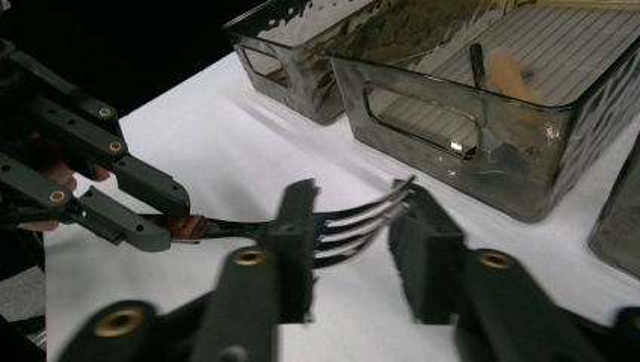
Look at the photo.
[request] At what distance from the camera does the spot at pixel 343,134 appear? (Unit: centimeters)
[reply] 28.3 cm
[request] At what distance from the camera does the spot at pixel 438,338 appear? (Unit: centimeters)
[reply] 15.3 cm
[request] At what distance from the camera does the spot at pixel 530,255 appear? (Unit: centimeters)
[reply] 16.5 cm
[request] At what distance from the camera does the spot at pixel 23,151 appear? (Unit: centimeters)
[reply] 17.2 cm
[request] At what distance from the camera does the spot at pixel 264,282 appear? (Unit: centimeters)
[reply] 6.1 cm
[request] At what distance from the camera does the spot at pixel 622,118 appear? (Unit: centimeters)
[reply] 18.2 cm
